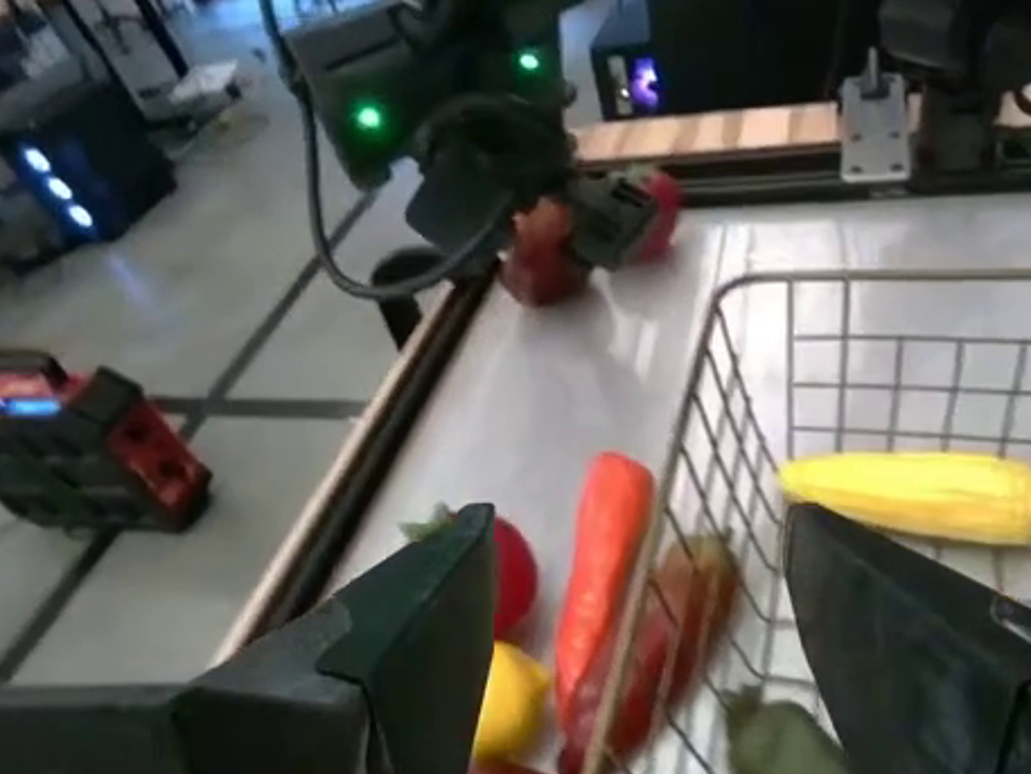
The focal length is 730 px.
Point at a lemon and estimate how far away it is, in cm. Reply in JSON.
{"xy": [517, 680], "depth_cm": 31.5}
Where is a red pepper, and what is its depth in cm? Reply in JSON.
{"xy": [693, 590], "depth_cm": 33.8}
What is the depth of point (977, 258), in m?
0.506
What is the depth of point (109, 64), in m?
3.090
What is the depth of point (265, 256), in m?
2.630
